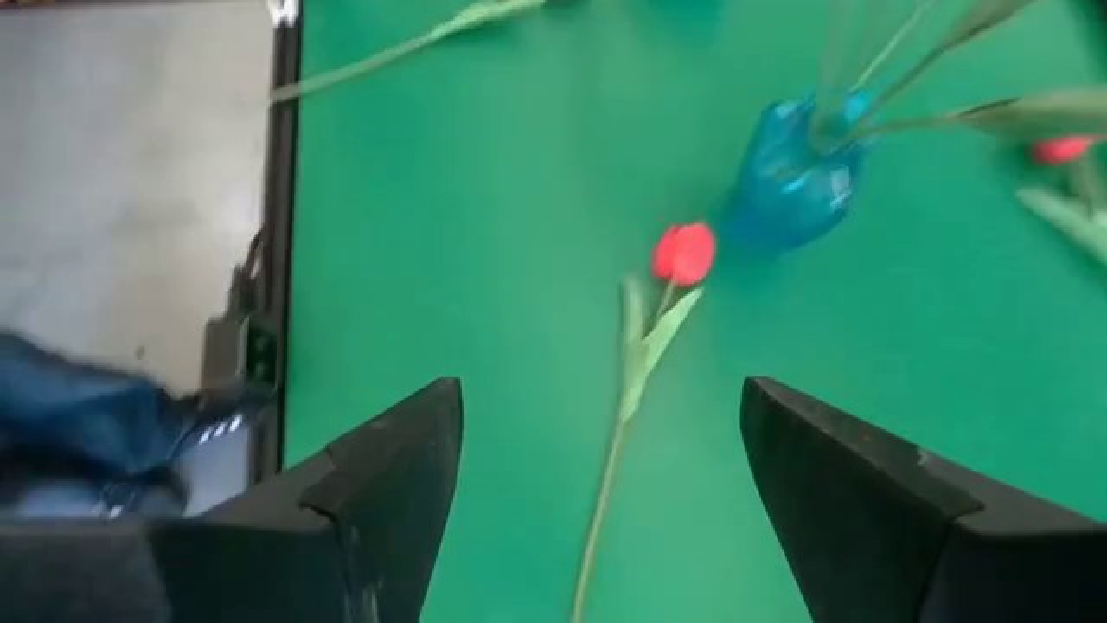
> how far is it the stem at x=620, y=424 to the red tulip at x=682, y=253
approx. 12.8cm
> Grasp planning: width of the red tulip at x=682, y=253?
approx. 4.2cm
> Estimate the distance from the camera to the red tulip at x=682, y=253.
approx. 40.3cm
